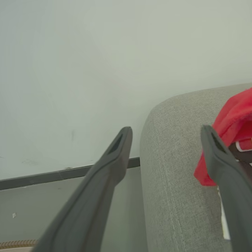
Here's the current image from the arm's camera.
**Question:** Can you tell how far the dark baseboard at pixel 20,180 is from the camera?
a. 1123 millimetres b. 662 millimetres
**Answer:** b.

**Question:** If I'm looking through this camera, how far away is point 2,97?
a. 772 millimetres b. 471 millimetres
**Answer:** b.

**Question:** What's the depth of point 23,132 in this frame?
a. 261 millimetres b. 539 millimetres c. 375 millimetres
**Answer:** b.

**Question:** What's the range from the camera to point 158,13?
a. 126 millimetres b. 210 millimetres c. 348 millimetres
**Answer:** c.

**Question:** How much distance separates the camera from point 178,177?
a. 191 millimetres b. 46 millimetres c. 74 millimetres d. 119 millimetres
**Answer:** a.

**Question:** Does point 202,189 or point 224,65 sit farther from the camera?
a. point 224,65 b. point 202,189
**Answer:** a.

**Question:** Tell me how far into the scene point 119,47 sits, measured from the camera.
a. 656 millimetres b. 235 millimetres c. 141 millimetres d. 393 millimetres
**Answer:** d.

